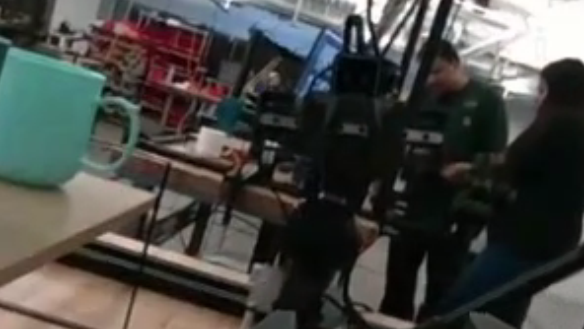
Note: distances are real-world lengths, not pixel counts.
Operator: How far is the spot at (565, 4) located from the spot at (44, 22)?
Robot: Around 426 cm
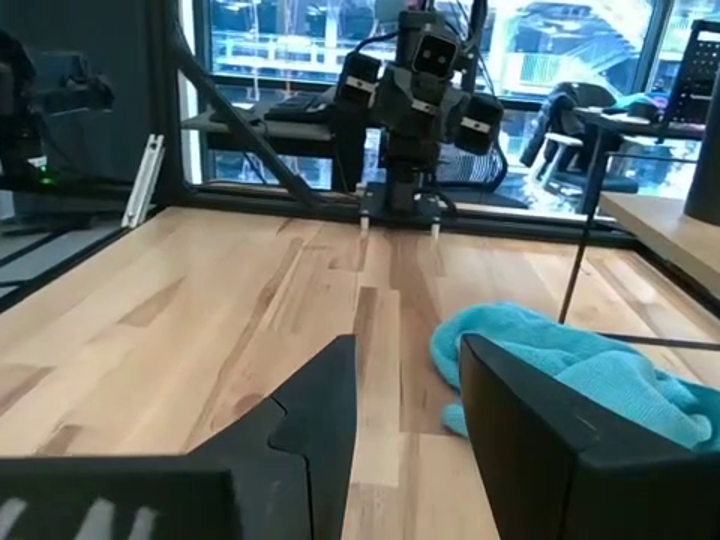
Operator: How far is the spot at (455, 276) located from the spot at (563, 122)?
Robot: Around 317 cm
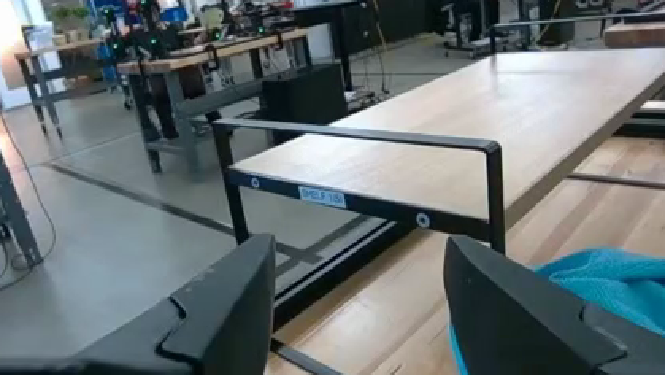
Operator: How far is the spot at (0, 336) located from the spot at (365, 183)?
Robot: Around 189 cm
